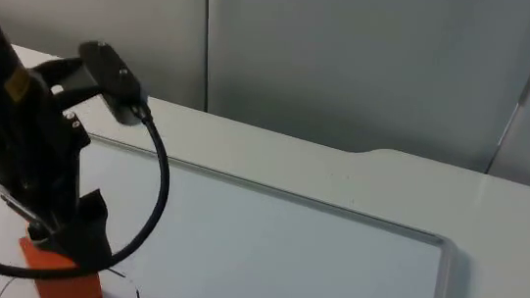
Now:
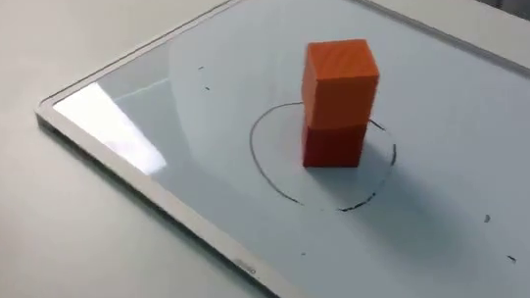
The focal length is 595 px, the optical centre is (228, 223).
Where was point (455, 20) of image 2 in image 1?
[169, 137]
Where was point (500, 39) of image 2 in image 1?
[211, 150]
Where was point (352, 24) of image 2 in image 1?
hidden
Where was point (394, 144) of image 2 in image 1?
[137, 291]
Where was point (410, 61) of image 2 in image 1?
[137, 193]
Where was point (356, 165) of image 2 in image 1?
out of view
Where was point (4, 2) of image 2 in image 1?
out of view
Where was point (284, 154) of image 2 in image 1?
out of view
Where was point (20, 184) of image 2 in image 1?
out of view
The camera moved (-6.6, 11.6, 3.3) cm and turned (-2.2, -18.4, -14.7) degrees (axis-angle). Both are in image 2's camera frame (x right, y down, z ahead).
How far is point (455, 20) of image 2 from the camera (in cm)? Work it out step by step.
Match in image 1: (169, 137)
Lens distortion: small
Corrected for the turn = (169, 137) rotated by (2.2, 18.4, 14.7) degrees = (389, 124)
Shift in y = 124 − 20 = 104 px
Pixels from centre = 124 − 223 = -99 px
Depth = (focal length × move down − pixels from centre × move ahead) / shift = (595 × 11.6 − (-99) × 3.3) / 104 = (6902 − (-326.7)) / 104 = 7228.7 / 104 = 69.5 cm
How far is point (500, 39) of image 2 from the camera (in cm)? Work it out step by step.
Match in image 1: (211, 150)
Lens distortion: small
Corrected for the turn = (211, 150) rotated by (2.2, 18.4, 14.7) degrees = (429, 146)
Shift in y = 146 − 39 = 107 px
Pixels from centre = 146 − 223 = -77 px
Depth = (focal length × move down − pixels from centre × move ahead) / shift = (595 × 11.6 − (-77) × 3.3) / 107 = (6902 − (-254.1)) / 107 = 7156.1 / 107 = 66.9 cm
